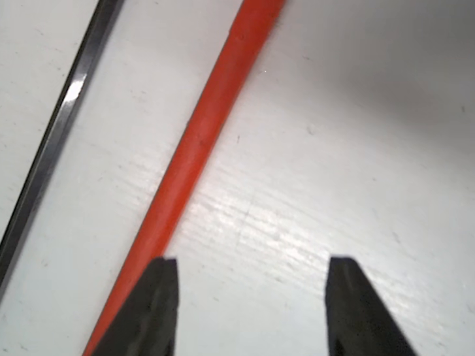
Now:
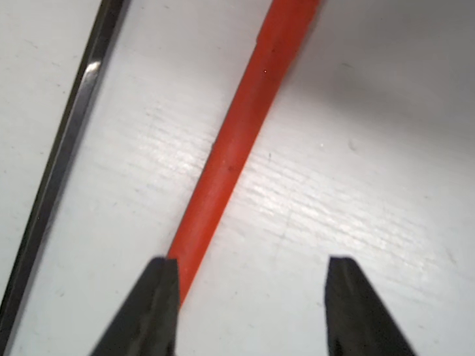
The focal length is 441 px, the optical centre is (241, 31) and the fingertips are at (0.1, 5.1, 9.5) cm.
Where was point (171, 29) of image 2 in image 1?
[159, 21]
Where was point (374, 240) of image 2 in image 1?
[328, 219]
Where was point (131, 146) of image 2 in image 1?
[117, 125]
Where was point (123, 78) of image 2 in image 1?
[115, 63]
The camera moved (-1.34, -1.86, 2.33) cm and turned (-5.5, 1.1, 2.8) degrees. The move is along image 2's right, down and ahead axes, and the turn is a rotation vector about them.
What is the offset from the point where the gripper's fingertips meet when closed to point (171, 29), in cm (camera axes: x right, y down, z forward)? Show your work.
Same point in image 1: (159, 21)
Lens distortion: small
Corrected for the turn = (159, 21) rotated by (5.5, -1.1, -2.8) degrees = (148, -17)
Disparity in y = -17 - 29 = -46 px
Pixels from centre = -17 - 31 = -48 px
Depth = (focal length * move down - pixels from centre * move ahead) / disparity = (441 * (-1.86) - (-48) * 2.33) / (-46) = (-820.26 - (-111.84)) / (-46) = -708.42 / (-46) = 15.4 cm
Right of the camera = (x - centre x) * depth / focal length = (171 - 241) * 15.4 / 441 = -2.4 cm
Down from the camera = (y - centre y) * depth / focal length = (29 - 31) * 15.4 / 441 = -0.1 cm
From the fingertips = (right, down, depth) - fingertips = (-2.4, -0.1, 15.4) - (0.1, 5.1, 9.5) = (-2.5, -5.2, 5.9) cm
Between the fingers? no
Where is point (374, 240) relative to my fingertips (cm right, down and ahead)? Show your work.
Same point in image 1: (328, 219)
Lens distortion: small
Corrected for the turn = (328, 219) rotated by (5.5, -1.1, -2.8) degrees = (324, 166)
Disparity in y = 166 - 240 = -74 px
Pixels from centre = 166 - 31 = 135 px
Depth = (focal length * move down - pixels from centre * move ahead) / disparity = (441 * (-1.86) - 135 * 2.33) / (-74) = (-820.26 - 314.55) / (-74) = -1134.81 / (-74) = 15.3 cm
Right of the camera ~ 4.7 cm
Down from the camera ~ 6.8 cm
From the fingertips = (right, down, depth) - fingertips = (4.7, 6.8, 15.3) - (0.1, 5.1, 9.5) = (4.6, 1.7, 5.8) cm
Between the fingers? no
